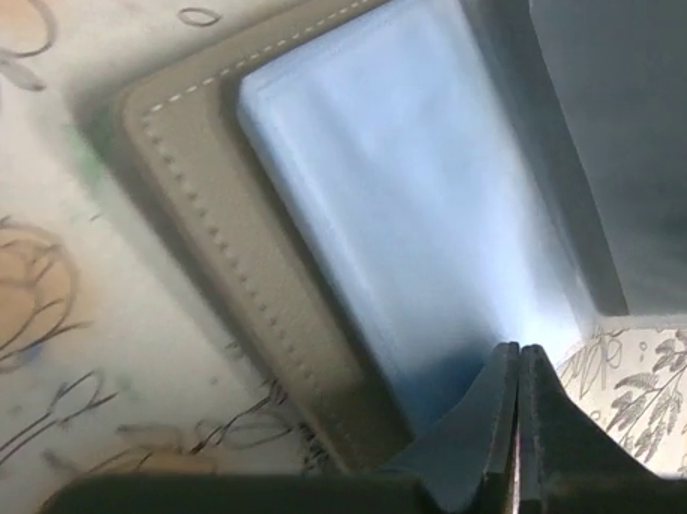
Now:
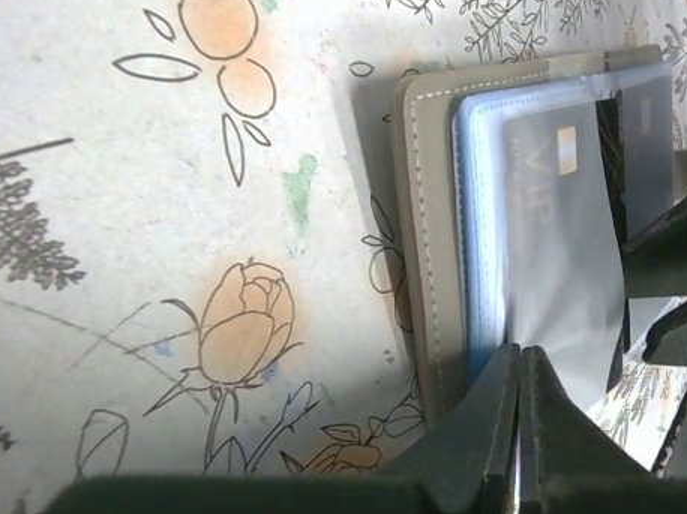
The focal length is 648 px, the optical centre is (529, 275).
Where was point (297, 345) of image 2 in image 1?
[79, 326]
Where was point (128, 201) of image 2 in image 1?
out of view
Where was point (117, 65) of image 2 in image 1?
out of view
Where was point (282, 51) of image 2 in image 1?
out of view
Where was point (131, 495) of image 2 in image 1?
on the gripper
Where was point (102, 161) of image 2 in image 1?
out of view
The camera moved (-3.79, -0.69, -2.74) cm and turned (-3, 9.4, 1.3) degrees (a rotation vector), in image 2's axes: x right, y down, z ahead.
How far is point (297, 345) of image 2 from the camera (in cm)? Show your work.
Same point in image 1: (79, 326)
Lens distortion: small
With the camera's turn undone = (79, 326) rotated by (3, -9.4, -1.3) degrees = (-97, 310)
Parallax in x = -97 − 297 = -394 px
Pixels from centre = -97 − 529 = -626 px
Depth = (focal length × move right − pixels from centre × move ahead) ÷ parallax = (648 × (-3.79) − (-626) × (-2.74)) ÷ (-394) = (-2455.92 − 1715.24) ÷ (-394) = -4171.16 ÷ (-394) = 10.6 cm
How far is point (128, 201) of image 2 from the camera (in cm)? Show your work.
Same point in image 1: out of view, so can't triangulate
Depth by eye ≈ 8.0 cm
